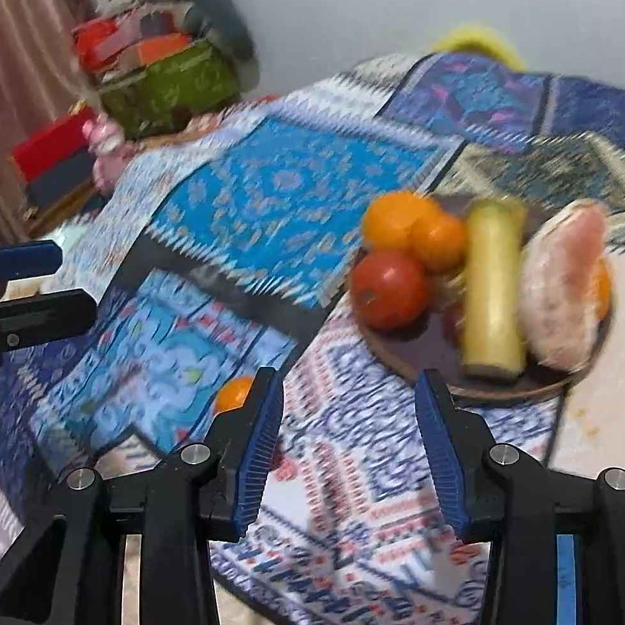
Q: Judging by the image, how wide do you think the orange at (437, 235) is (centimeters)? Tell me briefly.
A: 3.4 cm, roughly.
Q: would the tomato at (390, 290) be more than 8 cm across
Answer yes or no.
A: no
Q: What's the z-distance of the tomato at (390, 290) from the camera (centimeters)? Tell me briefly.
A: Estimated at 22.9 cm.
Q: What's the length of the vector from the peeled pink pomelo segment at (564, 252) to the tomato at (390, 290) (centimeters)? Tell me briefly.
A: Roughly 10.2 cm.
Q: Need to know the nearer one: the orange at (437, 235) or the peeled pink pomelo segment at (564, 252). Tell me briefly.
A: The peeled pink pomelo segment is closest.
